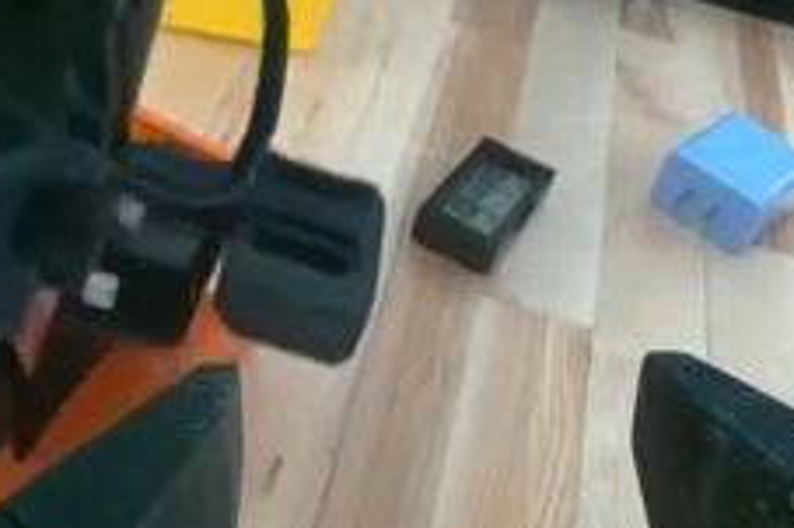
- If I tell you to grab whichever is farther right in the image, which do you take, the blue block located at (736, 173) or the black timer?
- the blue block
- Starting your eye at the blue block located at (736, 173) in the image and moving it to the black timer, does your gaze move right or left?
- left
